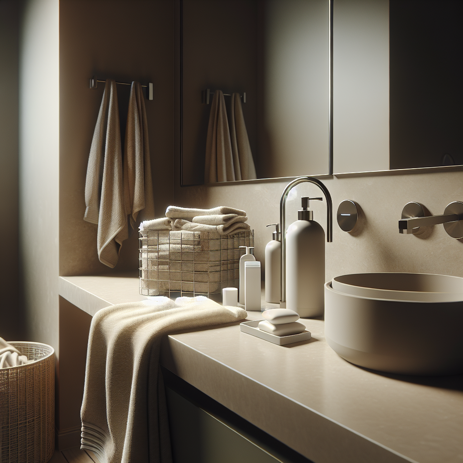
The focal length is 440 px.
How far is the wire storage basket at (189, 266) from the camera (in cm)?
125.1
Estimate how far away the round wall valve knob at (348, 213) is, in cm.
115.3
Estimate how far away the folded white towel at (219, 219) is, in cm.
127.5
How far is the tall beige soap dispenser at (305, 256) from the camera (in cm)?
100.9
